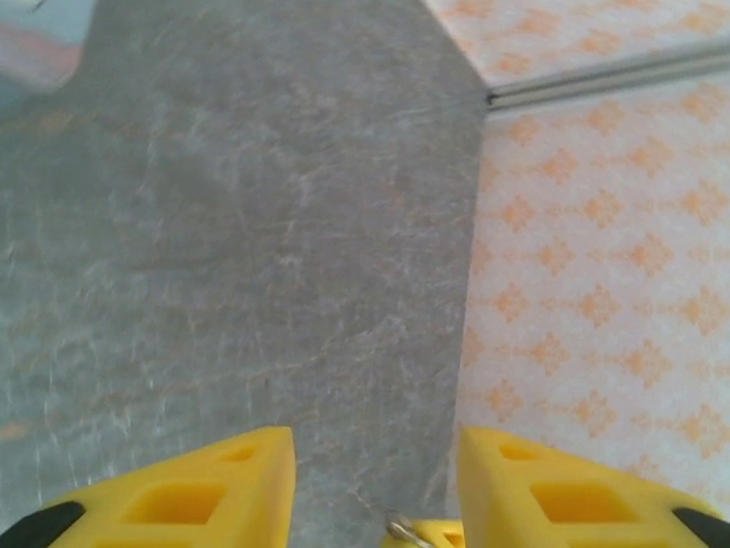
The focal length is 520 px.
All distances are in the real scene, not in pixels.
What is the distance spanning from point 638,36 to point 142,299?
0.705 m

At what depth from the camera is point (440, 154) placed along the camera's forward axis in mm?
667

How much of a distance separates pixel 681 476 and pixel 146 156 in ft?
2.185

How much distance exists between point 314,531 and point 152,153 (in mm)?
351

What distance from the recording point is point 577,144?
0.777 m

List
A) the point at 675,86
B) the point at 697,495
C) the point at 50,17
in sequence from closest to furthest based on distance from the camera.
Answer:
the point at 50,17, the point at 697,495, the point at 675,86

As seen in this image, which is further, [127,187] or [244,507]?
[127,187]

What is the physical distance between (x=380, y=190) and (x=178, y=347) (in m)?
0.282

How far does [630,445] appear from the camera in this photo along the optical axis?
2.127 feet

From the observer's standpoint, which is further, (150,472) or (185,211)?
(185,211)

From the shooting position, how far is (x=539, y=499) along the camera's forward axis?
0.233 feet

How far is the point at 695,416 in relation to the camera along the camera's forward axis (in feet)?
2.023

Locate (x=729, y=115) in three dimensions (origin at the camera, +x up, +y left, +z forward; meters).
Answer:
(0.209, -0.479, 0.665)

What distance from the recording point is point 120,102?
32.0cm

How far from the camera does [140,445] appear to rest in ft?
1.098

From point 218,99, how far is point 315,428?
29.2cm

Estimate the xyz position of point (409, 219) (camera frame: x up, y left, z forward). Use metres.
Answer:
(0.064, -0.051, 0.602)

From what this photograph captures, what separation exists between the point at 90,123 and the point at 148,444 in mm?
205

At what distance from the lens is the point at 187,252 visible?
362 mm

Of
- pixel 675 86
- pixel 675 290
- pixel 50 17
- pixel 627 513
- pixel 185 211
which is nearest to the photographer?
pixel 627 513

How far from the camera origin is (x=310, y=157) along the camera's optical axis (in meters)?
0.463

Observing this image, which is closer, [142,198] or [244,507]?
[244,507]

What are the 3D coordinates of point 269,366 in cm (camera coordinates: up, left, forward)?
(-7.6, 7.8, 42.6)
